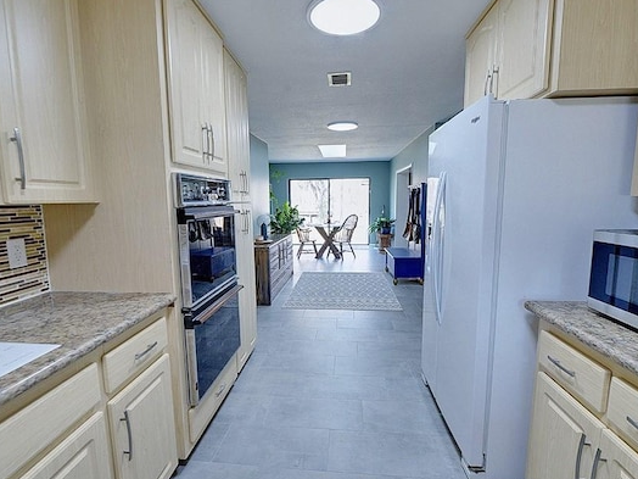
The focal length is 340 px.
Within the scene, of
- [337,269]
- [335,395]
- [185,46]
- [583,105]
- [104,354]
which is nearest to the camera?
[104,354]

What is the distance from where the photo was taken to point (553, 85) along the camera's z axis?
1305 millimetres

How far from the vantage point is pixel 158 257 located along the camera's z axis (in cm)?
149

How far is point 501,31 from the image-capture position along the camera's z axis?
1655mm

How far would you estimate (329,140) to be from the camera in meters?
5.70

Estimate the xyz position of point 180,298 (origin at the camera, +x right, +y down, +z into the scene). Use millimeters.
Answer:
(-642, 272, 1558)

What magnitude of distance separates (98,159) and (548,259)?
6.47 ft

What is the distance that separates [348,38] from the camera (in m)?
2.04

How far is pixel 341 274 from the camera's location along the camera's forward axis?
18.5 feet

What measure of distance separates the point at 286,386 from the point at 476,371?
132 cm

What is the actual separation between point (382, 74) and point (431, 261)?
1.56 meters

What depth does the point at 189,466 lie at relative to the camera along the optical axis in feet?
5.38

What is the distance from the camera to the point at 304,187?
9433 mm

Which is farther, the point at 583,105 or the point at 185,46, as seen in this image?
the point at 185,46

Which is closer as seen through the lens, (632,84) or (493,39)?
(632,84)

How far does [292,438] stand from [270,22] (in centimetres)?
229

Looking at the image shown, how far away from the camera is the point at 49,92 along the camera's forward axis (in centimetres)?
122

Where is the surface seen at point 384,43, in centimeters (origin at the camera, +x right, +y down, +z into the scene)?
(41, -123, 210)

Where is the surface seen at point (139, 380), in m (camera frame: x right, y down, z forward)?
(-0.69, 0.54, 1.29)

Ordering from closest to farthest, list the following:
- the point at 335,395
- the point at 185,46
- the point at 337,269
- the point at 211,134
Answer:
the point at 185,46 < the point at 211,134 < the point at 335,395 < the point at 337,269

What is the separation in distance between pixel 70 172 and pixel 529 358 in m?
2.05

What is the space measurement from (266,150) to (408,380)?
4441 mm

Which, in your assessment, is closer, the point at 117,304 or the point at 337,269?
the point at 117,304
